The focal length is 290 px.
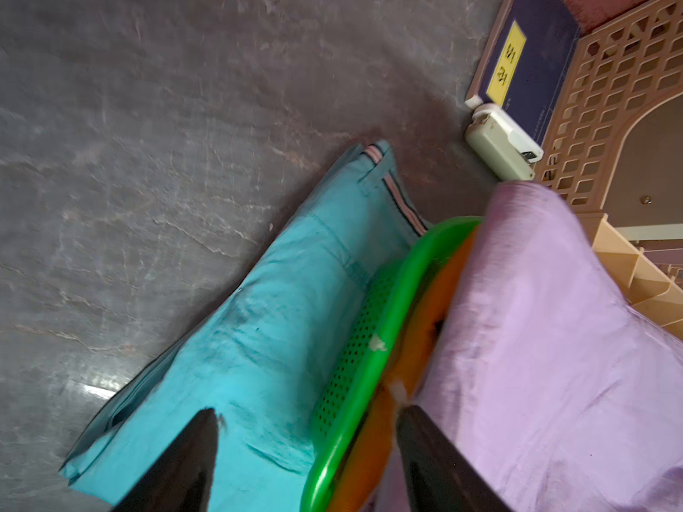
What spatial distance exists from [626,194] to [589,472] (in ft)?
0.84

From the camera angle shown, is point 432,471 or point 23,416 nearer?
point 432,471

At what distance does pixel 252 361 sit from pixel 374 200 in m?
0.18

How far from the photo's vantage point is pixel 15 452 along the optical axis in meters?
0.19

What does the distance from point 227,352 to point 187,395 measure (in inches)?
1.70

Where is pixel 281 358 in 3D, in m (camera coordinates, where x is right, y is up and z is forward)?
(-0.054, -0.085, 0.254)

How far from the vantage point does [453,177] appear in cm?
36.1

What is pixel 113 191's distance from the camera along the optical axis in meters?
0.21

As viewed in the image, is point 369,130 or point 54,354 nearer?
point 54,354

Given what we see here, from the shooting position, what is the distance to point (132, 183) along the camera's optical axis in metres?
0.21

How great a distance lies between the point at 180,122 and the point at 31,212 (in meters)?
0.12

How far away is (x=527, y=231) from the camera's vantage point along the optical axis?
0.18 meters

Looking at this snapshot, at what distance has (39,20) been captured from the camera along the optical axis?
183 millimetres

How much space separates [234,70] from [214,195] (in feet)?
0.34

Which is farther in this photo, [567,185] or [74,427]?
[567,185]

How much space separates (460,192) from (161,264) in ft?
1.09

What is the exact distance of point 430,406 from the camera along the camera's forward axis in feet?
0.50

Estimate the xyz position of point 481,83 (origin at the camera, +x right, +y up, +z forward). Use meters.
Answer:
(0.157, 0.184, 0.351)

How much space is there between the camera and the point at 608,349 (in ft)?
0.79

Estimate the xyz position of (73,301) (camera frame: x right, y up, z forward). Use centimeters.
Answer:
(-20.6, -3.3, 20.3)

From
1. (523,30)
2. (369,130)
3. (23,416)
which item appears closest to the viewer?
(23,416)

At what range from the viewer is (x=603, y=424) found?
0.25 meters

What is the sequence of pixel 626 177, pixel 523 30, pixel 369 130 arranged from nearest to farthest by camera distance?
pixel 369 130 → pixel 626 177 → pixel 523 30
